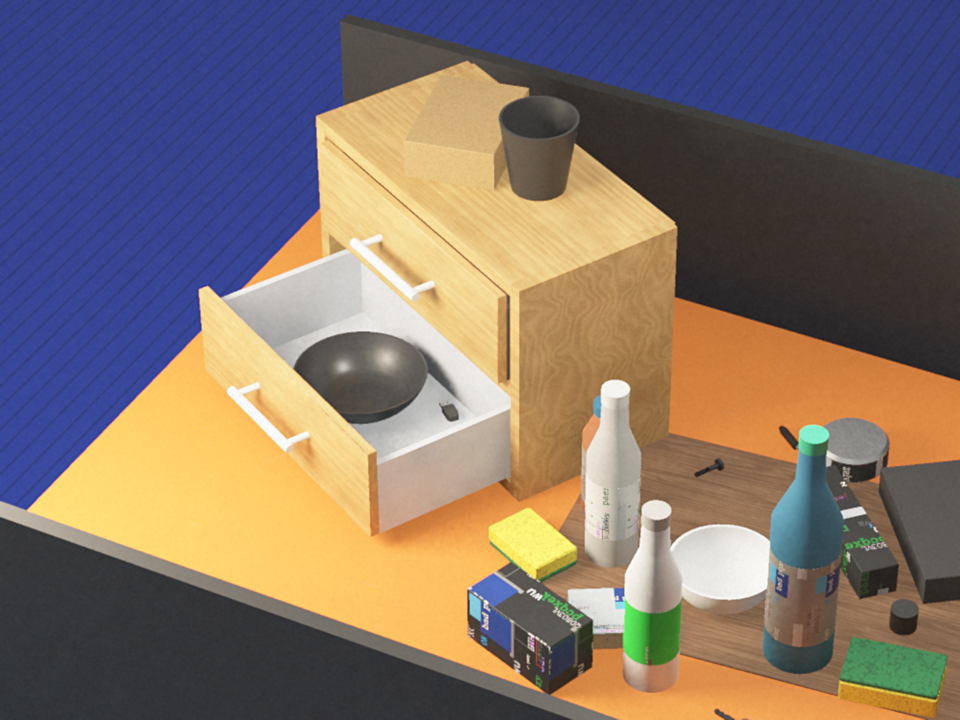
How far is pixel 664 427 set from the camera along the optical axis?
143.25 inches

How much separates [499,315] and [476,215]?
0.139 metres

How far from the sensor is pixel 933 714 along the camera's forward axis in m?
3.269

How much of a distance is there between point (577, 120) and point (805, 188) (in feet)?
1.327

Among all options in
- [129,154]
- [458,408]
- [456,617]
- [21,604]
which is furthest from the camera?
[129,154]

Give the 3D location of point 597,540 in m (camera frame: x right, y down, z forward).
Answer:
(0.131, 0.201, 3.449)

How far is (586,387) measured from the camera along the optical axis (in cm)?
352.1

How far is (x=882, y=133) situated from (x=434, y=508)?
255.2 cm

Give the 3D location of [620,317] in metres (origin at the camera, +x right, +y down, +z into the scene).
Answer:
(0.158, -0.048, 3.492)

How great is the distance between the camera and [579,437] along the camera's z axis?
3.559 m

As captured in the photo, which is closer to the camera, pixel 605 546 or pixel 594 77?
pixel 605 546

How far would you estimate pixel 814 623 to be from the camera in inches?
129.32

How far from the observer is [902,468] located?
139.45 inches

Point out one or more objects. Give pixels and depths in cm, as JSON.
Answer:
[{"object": "plug", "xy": [449, 411], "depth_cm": 364.2}, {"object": "can", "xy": [857, 448], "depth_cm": 357.5}]

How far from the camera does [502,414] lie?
11.498 ft

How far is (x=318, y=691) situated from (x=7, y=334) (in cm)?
245.6

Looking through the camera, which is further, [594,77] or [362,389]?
[594,77]

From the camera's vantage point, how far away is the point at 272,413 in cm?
359.7
